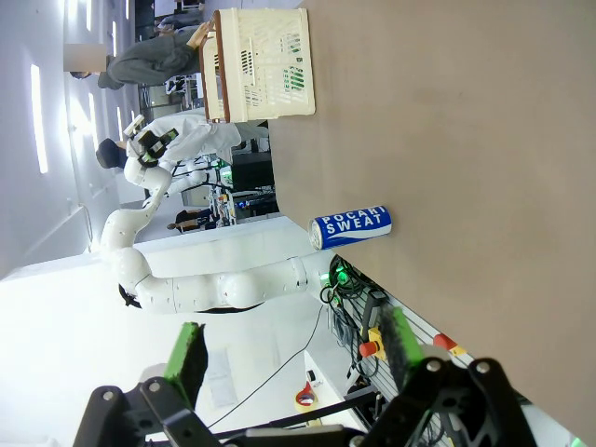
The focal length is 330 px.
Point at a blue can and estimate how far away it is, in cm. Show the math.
Location: (350, 227)
Edge pixels: (309, 235), (390, 220)
Apparent size = sqrt((390 - 309)^2 + (235 - 220)^2) = 82 px
Actual size: about 13.6 cm
Distance from the camera = focal length * actual size / apparent size = 330 * 13.6 / 82 = 54.7 cm
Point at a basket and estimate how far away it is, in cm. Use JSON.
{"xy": [255, 50], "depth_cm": 63.0}
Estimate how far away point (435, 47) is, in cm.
35.4
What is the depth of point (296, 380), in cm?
235.7
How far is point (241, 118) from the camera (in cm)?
67.5
